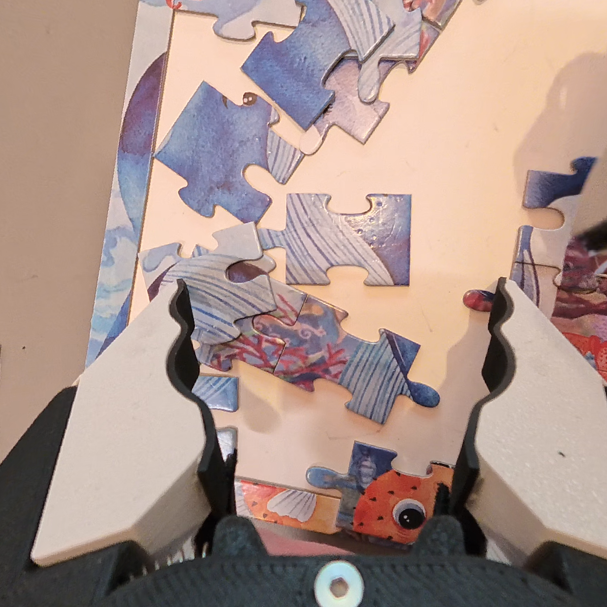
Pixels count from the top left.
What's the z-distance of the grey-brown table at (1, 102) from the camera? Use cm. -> The distance between the lens and the grey-brown table at (1, 102) is 16.4 cm.
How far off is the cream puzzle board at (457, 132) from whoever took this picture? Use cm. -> From where the picture was taken, the cream puzzle board at (457, 132) is about 14.3 cm away.
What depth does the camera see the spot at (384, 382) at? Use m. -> In this image, the depth of the spot at (384, 382) is roughly 0.147 m.
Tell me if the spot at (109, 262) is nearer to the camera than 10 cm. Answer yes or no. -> no
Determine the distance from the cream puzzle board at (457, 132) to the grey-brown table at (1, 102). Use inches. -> From the cream puzzle board at (457, 132) to the grey-brown table at (1, 102) it is 6.8 in.
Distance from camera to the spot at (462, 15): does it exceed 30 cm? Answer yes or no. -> no
